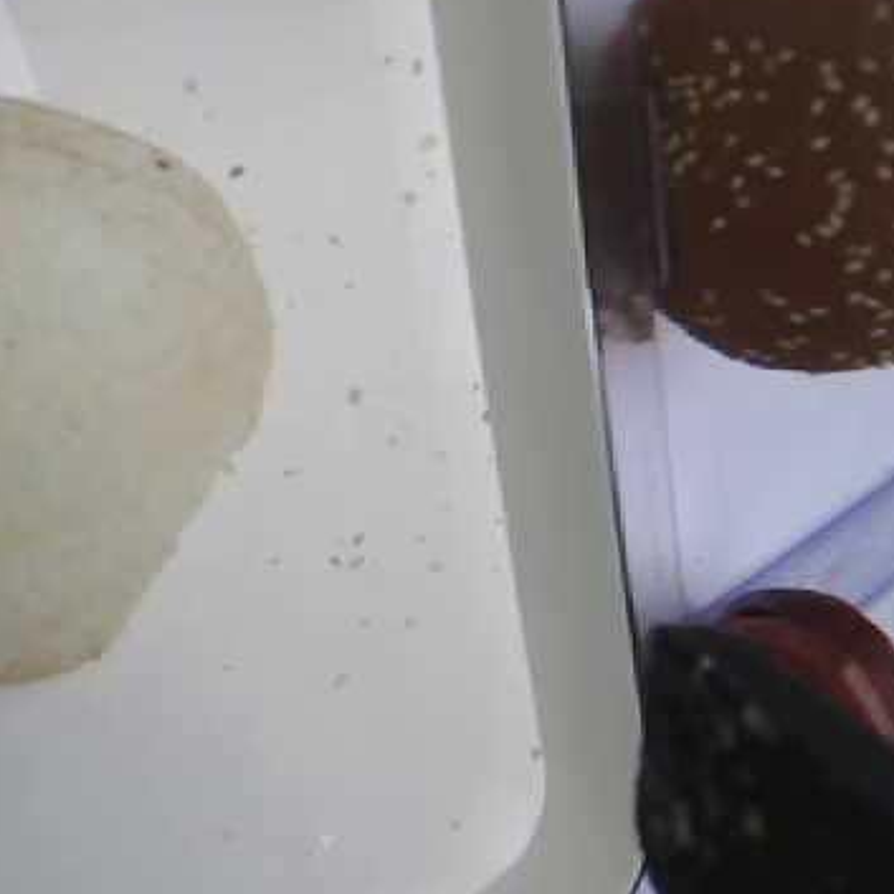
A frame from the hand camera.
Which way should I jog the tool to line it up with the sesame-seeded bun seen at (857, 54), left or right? right
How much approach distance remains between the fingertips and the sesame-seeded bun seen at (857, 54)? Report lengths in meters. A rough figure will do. about 0.11 m
